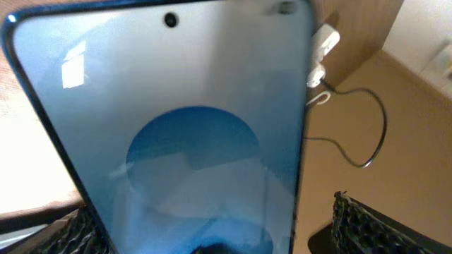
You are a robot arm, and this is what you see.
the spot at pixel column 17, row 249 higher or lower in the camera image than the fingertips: lower
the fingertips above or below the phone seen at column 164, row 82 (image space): below
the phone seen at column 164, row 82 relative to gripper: 1.5 cm left / 5.6 cm up / 1.2 cm back
